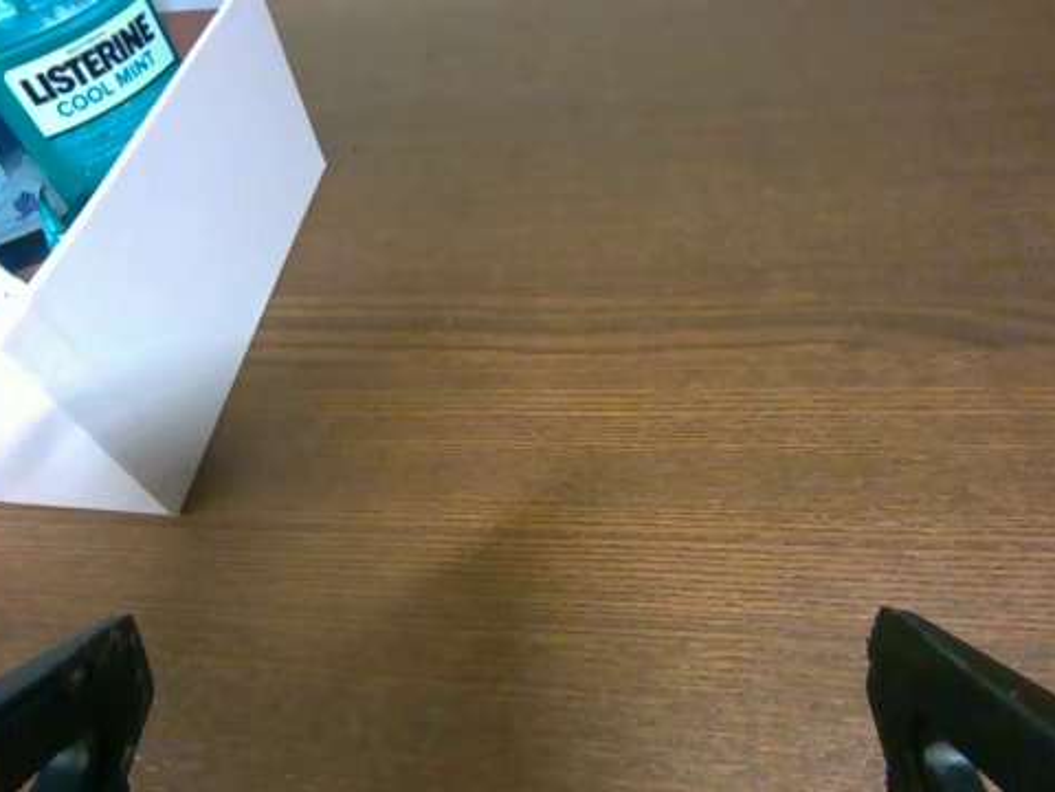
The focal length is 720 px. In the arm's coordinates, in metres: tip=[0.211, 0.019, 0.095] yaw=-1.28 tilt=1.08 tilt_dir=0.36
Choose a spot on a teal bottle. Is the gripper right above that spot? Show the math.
Teal bottle: pixel (69, 62)
Going straight down, the gripper lands at: (544, 784)
Gap right in the picture ≈ -0.151 m
Gap up in the picture ≈ 0.207 m
Picture right, in the arm's axes = (cos(yaw), sin(yaw)) = (cos(-1.28), sin(-1.28)) = (0.287, -0.958)
Picture up, in the arm's axes = (-sin(yaw), cos(yaw)) = (0.958, 0.287)
Move = gap right × picture right + gap up × picture up = -0.151 × (0.287, -0.958) + 0.207 × (0.958, 0.287) = (0.155, 0.204) m
Goal = tip + move = (0.211, 0.019) + (0.155, 0.204) = (0.366, 0.223) m
Distance to move = √(0.155² + 0.204²) = 0.256 m
Lined up (within 0.02 m)? 0.256 ≥ 0.02, so no
